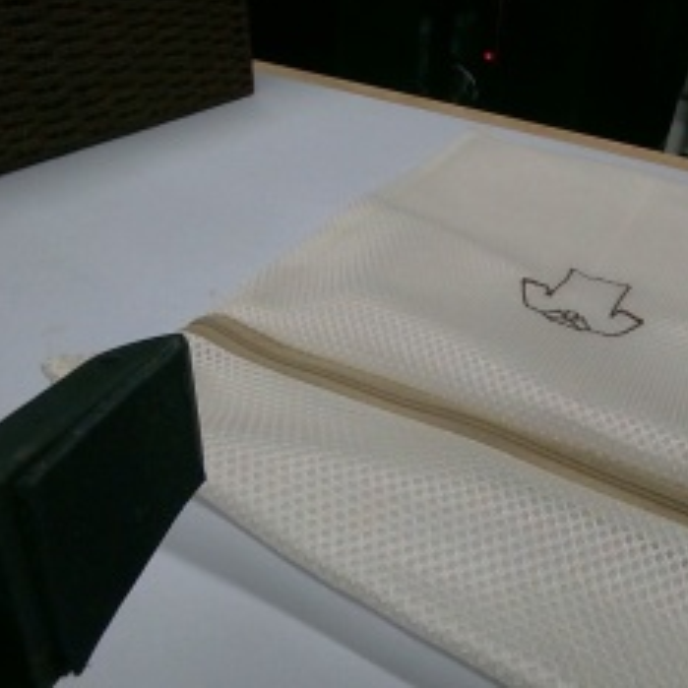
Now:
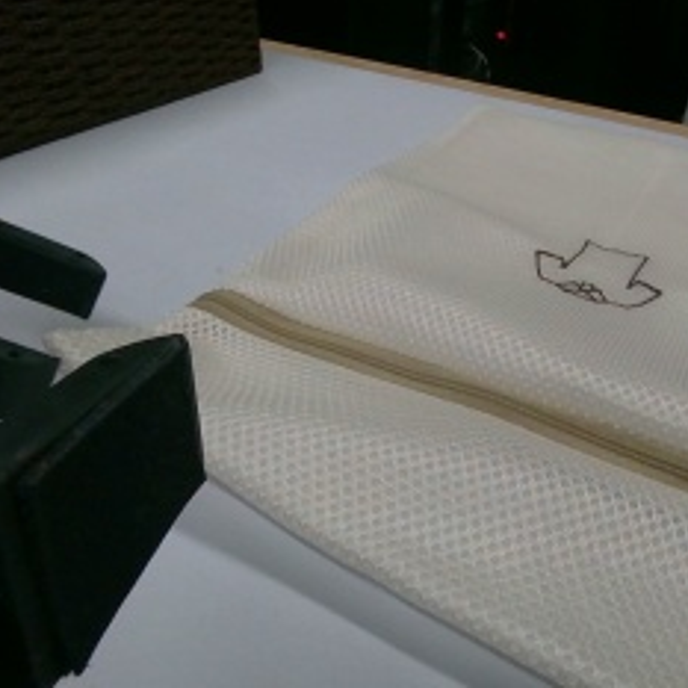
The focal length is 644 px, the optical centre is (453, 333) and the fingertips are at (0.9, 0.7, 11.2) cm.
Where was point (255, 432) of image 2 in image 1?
[249, 458]
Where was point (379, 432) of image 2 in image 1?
[370, 459]
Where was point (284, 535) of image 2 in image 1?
[276, 559]
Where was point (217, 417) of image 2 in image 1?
[212, 443]
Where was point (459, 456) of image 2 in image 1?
[447, 482]
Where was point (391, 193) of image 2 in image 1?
[381, 219]
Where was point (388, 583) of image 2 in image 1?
[378, 606]
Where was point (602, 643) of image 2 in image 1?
[584, 666]
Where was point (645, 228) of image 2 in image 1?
[628, 257]
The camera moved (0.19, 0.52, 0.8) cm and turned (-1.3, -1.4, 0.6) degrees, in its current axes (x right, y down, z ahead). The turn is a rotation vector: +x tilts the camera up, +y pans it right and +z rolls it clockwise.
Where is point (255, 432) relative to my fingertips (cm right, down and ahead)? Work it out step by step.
In image 1: (249, 458)
Lens distortion: small
Corrected for the turn = (249, 458) rotated by (1.3, 1.4, -0.6) degrees = (268, 444)
Shift in x = 268 - 255 = 13 px
Pixels from centre = 268 - 453 = -185 px
Depth = (focal length * move right - pixels from centre * move ahead) / shift = (644 * 0.19 - (-185) * 0.8) / 13 = (122.36 - (-148)) / 13 = 270.36 / 13 = 20.8 cm
Right of the camera = (x - centre x) * depth / focal length = (255 - 453) * 20.8 / 644 = -6.4 cm
Down from the camera = (y - centre y) * depth / focal length = (432 - 333) * 20.8 / 644 = 3.2 cm
Offset = (right, down, depth) - fingertips = (-6.4, 3.2, 20.8) - (0.9, 0.7, 11.2) = (-7.3, 2.5, 9.6) cm
Between the fingers? no
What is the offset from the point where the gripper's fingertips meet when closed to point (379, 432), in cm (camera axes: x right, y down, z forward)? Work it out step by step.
In image 1: (370, 459)
Lens distortion: small
Corrected for the turn = (370, 459) rotated by (1.3, 1.4, -0.6) degrees = (387, 444)
Shift in y = 444 - 432 = 12 px
Pixels from centre = 444 - 333 = 111 px
Depth = (focal length * move down - pixels from centre * move ahead) / shift = (644 * 0.52 - 111 * 0.8) / 12 = (334.88 - 88.8) / 12 = 246.08 / 12 = 20.5 cm
Right of the camera = (x - centre x) * depth / focal length = (379 - 453) * 20.5 / 644 = -2.4 cm
Down from the camera = (y - centre y) * depth / focal length = (432 - 333) * 20.5 / 644 = 3.2 cm
Offset = (right, down, depth) - fingertips = (-2.4, 3.2, 20.5) - (0.9, 0.7, 11.2) = (-3.3, 2.5, 9.3) cm
Between the fingers? no
